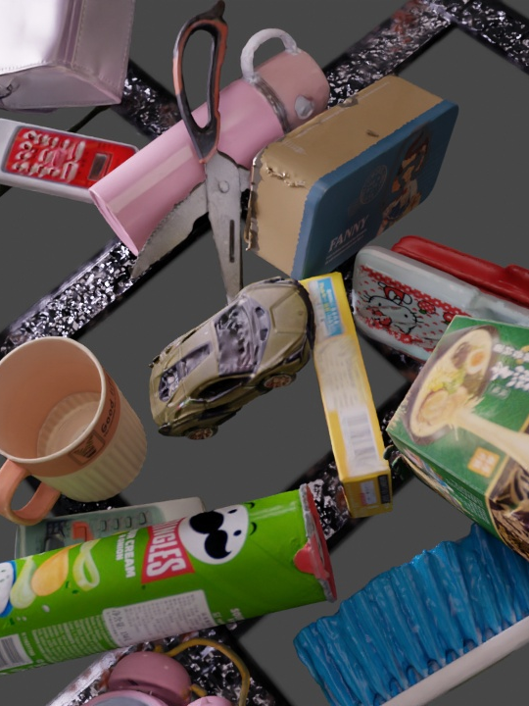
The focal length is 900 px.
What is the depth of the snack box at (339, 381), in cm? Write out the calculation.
Opposite edges: (316, 275), (375, 515)
True span across the line of sight: about 16.0 cm
Span in the image = sqrt((375 - 316)^2 + (515 - 275)^2) = 247 px
Distance from the camera = focal length * true span / span in the image = 900 * 16.0 / 247 = 58.3 cm
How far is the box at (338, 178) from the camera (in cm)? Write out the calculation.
Opposite edges: (252, 251), (448, 100)
True span across the line of sight: about 17.0 cm
Span in the image = sqrt((448 - 252)^2 + (251 - 100)^2) = 247 px
Distance from the camera = focal length * true span / span in the image = 900 * 17.0 / 247 = 61.9 cm
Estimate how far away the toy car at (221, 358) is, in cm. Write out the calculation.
Opposite edges: (154, 420), (310, 301)
True span across the line of sight: about 13.1 cm
Span in the image = sqrt((310 - 154)^2 + (420 - 301)^2) = 196 px
Distance from the camera = focal length * true span / span in the image = 900 * 13.1 / 196 = 60.2 cm
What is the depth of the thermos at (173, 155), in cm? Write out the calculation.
Opposite edges: (103, 217), (311, 56)
True span across the line of sight: about 20.3 cm
Span in the image = sqrt((311 - 103)^2 + (217 - 56)^2) = 263 px
Distance from the camera = focal length * true span / span in the image = 900 * 20.3 / 263 = 69.5 cm
